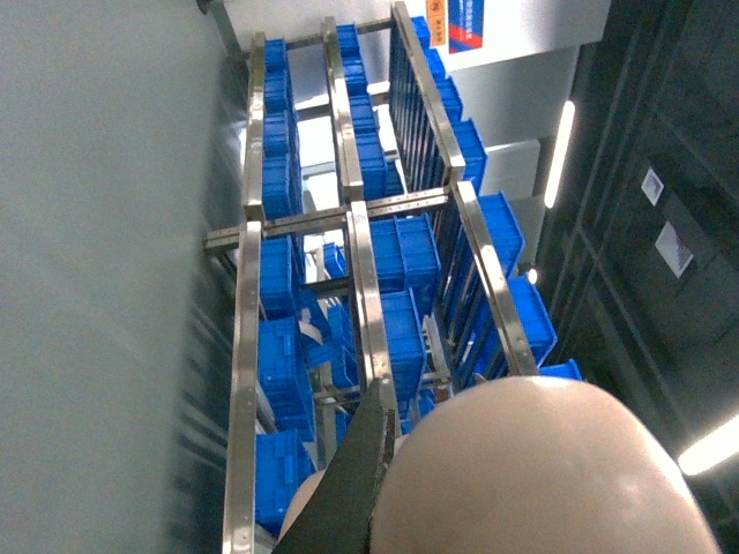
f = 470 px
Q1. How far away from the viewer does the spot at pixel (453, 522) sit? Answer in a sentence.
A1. The depth is 7 cm.

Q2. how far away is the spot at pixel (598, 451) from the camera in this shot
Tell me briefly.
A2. 8 cm.

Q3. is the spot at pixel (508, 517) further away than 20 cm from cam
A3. No

